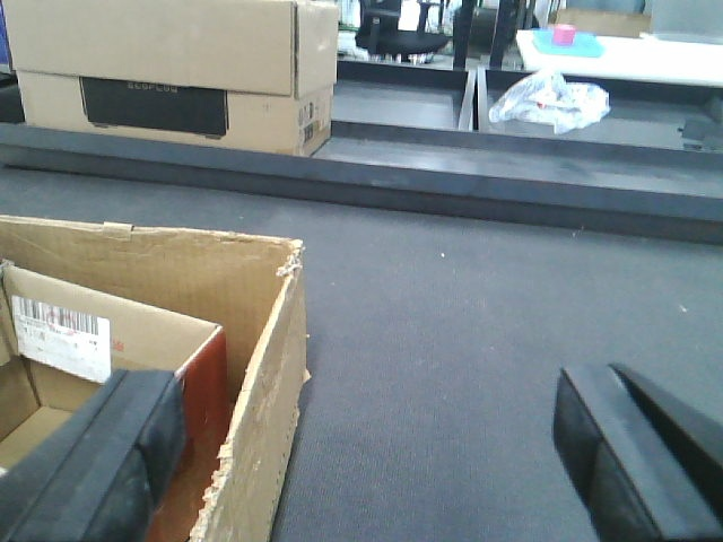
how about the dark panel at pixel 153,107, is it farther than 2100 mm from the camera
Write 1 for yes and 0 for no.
0
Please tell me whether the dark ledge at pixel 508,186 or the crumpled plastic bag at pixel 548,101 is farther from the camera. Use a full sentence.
Between the dark ledge at pixel 508,186 and the crumpled plastic bag at pixel 548,101, the more distant from the lens is the crumpled plastic bag.
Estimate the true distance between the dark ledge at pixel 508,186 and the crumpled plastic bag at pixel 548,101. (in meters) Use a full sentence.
The distance separating the dark ledge at pixel 508,186 and the crumpled plastic bag at pixel 548,101 is roughly 0.703 m.
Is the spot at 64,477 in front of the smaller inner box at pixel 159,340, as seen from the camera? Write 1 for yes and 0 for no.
1
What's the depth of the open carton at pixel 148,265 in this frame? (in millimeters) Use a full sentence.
The estimated depth of the open carton at pixel 148,265 from the camera is 445 mm.
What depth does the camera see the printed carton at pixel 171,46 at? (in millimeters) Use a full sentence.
In this image, the depth of the printed carton at pixel 171,46 is roughly 811 mm.
